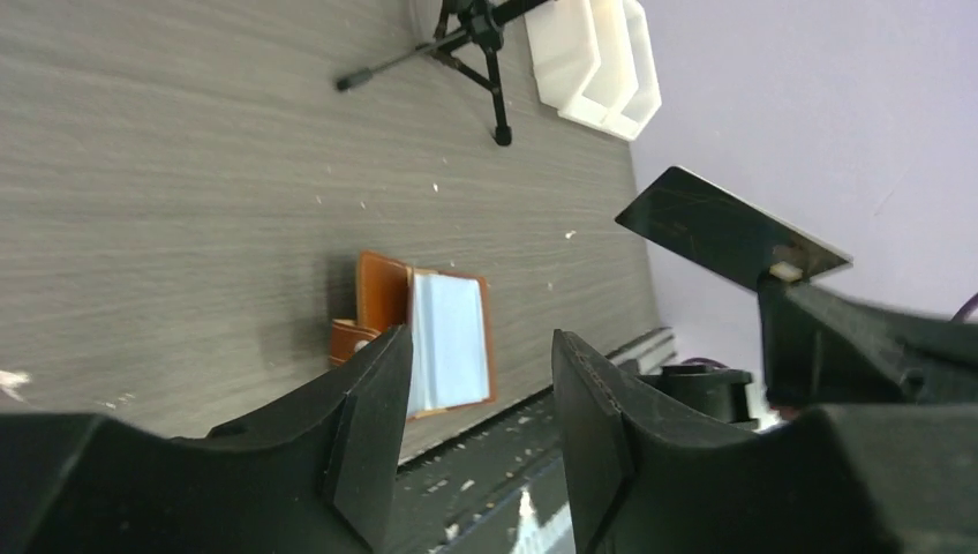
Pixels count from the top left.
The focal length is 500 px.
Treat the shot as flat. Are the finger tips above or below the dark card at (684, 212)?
below
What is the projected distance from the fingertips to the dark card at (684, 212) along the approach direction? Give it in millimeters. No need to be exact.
76
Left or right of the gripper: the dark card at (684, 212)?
right
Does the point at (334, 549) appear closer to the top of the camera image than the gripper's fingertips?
no
